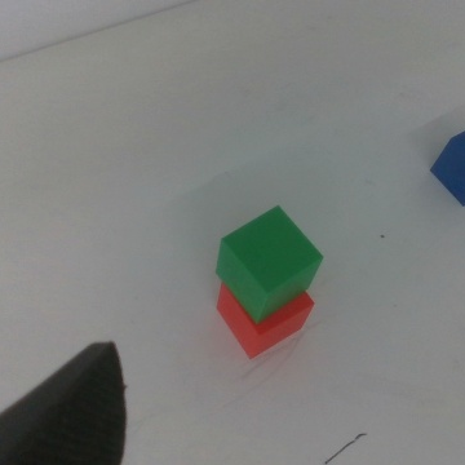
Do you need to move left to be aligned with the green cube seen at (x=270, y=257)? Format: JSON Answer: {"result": true}
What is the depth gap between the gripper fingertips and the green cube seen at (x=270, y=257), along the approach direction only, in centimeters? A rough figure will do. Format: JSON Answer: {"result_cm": 25}
